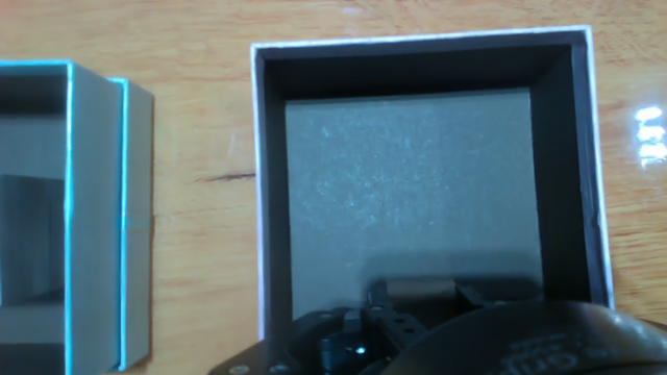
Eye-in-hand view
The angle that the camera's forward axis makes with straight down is 4°.
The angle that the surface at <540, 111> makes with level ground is 87°.
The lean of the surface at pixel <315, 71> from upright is 4°.
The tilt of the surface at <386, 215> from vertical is 89°.
